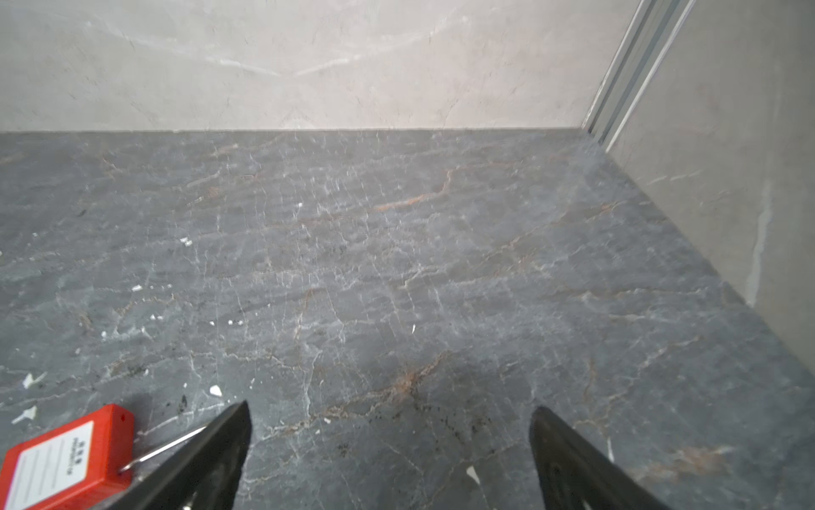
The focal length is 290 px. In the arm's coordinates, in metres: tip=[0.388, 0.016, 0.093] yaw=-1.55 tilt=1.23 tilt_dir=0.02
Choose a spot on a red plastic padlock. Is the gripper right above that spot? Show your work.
Red plastic padlock: pixel (66, 459)
Spot straight below the gripper: (386, 471)
Error right in the picture ≈ -0.161 m
Error up in the picture ≈ 0.002 m
Picture right, in the arm's axes = (cos(yaw), sin(yaw)) = (cos(-1.55), sin(-1.55)) = (0.021, -1.000)
Picture up, in the arm's axes = (-sin(yaw), cos(yaw)) = (1.000, 0.021)
Move = error right × picture right + error up × picture up = -0.161 × (0.021, -1.000) + 0.002 × (1.000, 0.021) = (-0.001, 0.161) m
New position = tip + move = (0.388, 0.016) + (-0.001, 0.161) = (0.387, 0.177) m
Length of the move = √((-0.001)² + 0.161²) = 0.161 m
Lined up (within 0.02 m)? 0.161 ≥ 0.02, so no
